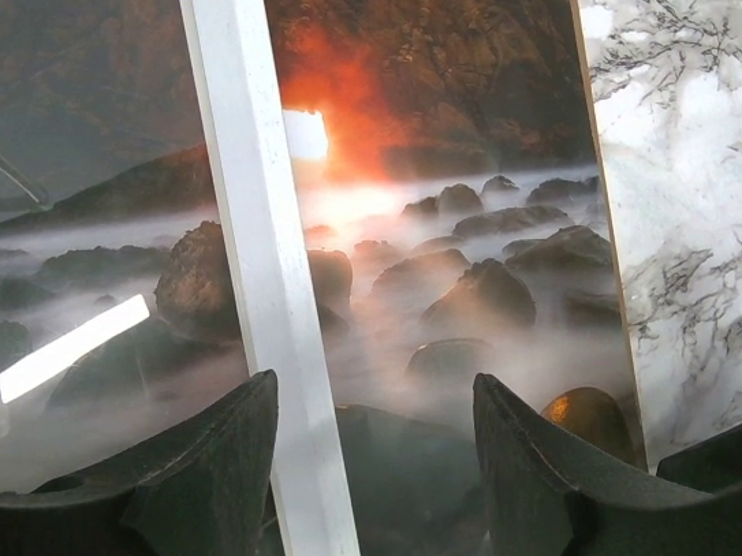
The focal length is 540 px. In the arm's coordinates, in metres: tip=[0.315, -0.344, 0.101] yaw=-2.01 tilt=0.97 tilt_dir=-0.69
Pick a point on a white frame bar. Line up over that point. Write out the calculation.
White frame bar: pixel (223, 14)
Going straight down, the gripper lands at: (316, 372)
Offset right in the image ≈ -0.040 m
Offset up in the image ≈ 0.142 m
Image right, in the arm's axes = (cos(yaw), sin(yaw)) = (cos(-2.01), sin(-2.01)) = (-0.425, -0.905)
Image up, in the arm's axes = (-sin(yaw), cos(yaw)) = (0.905, -0.425)
Move = offset right × image right + offset up × image up = -0.040 × (-0.425, -0.905) + 0.142 × (0.905, -0.425) = (0.146, -0.024) m
Target = tip + move = (0.315, -0.344) + (0.146, -0.024) = (0.461, -0.368) m
Distance to move = √(0.146² + (-0.024)²) = 0.148 m
Already lined up (within 0.02 m)? 0.148 ≥ 0.02, so no
